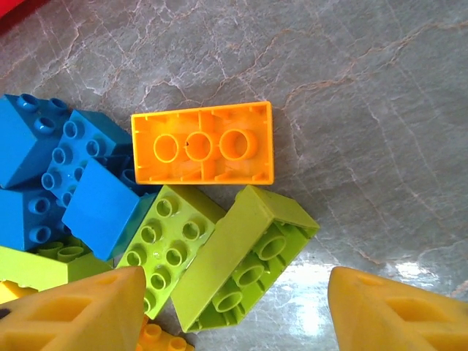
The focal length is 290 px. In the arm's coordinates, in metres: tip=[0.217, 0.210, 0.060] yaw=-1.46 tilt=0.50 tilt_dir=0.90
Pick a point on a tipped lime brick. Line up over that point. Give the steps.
Tipped lime brick: at (234, 256)
Where the gripper would land: (256, 257)
Gap right in the picture: about -0.007 m
Gap up in the picture: about 0.003 m
Picture right, in the arm's axes = (cos(yaw), sin(yaw)) = (cos(-1.46), sin(-1.46)) = (0.111, -0.994)
Picture up, in the arm's axes = (-sin(yaw), cos(yaw)) = (0.994, 0.111)
Move = gap right * picture right + gap up * picture up = -0.007 * (0.111, -0.994) + 0.003 * (0.994, 0.111) = (0.002, 0.007) m
New position = tip + move = (0.217, 0.210) + (0.002, 0.007) = (0.219, 0.217) m
Length of the move = sqrt(0.002^2 + 0.007^2) = 0.007 m
Lined up before the move (within 0.02 m)? 0.007 < 0.02, so yes
